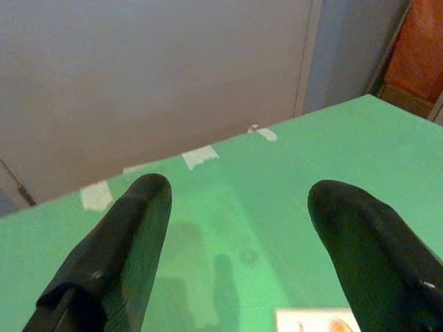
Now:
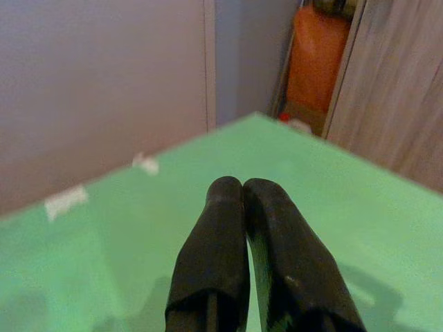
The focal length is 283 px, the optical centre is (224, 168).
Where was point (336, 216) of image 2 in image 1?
out of view
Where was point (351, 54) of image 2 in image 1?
out of view
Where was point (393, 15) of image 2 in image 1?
out of view
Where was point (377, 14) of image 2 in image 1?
out of view
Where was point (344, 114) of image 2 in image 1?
out of view
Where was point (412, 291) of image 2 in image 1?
out of view
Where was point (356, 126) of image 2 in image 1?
out of view
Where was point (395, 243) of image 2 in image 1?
out of view
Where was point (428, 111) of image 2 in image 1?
out of view
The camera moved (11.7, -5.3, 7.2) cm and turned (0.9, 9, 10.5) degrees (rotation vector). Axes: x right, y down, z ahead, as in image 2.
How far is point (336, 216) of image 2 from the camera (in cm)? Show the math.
In image 1: out of view, so can't triangulate
Depth ≈ 29.6 cm
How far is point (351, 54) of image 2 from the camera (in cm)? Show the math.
In image 1: out of view, so can't triangulate
Depth ≈ 72.1 cm
